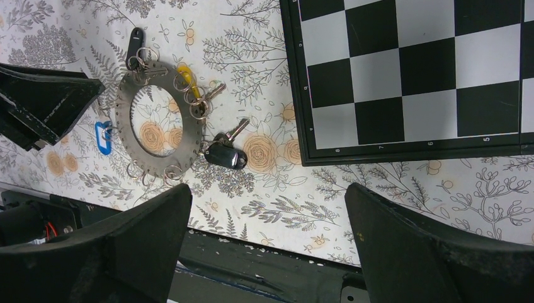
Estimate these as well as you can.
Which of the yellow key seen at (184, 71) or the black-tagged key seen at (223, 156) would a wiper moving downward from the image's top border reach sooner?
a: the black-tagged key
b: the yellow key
b
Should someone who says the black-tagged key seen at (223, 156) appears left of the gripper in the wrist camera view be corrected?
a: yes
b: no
b
